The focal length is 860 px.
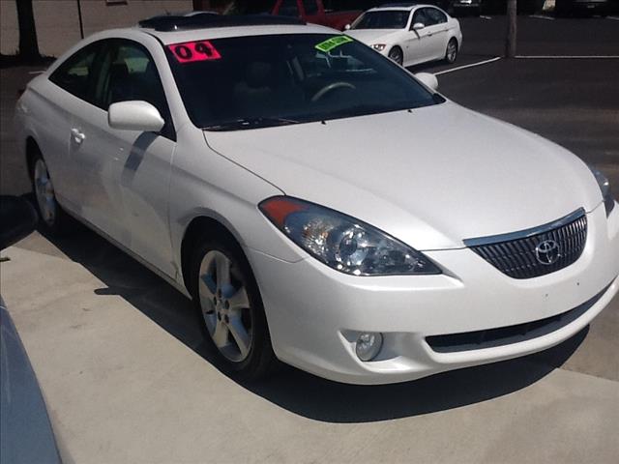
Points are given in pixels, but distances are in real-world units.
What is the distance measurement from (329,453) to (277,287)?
68 centimetres

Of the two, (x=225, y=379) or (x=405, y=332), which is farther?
(x=225, y=379)

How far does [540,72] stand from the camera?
15203mm

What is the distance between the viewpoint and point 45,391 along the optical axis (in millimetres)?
3975

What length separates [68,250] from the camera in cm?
598

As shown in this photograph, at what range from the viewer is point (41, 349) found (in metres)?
4.41

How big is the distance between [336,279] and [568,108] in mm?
8192

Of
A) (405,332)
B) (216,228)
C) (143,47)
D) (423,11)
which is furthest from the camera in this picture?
(423,11)

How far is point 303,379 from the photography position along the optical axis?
3965mm

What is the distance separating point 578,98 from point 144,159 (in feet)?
28.1

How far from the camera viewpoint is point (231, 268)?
12.5ft

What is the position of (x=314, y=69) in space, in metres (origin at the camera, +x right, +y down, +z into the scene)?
(0.03, -0.92, 4.84)

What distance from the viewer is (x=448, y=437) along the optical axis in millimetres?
3432

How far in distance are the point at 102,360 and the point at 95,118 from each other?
5.03 ft

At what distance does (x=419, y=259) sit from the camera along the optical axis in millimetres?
3285

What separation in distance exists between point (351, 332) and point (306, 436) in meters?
0.52

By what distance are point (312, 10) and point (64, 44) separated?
11.6 m

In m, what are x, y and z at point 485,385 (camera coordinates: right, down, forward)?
(0.78, 0.68, 3.81)

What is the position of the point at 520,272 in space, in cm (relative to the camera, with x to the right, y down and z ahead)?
(83, 16, 338)

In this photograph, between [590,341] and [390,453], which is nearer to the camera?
[390,453]

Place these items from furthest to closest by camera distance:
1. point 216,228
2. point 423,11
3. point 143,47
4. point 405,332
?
point 423,11
point 143,47
point 216,228
point 405,332

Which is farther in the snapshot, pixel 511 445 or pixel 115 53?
pixel 115 53

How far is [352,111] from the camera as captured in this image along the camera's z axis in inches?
182
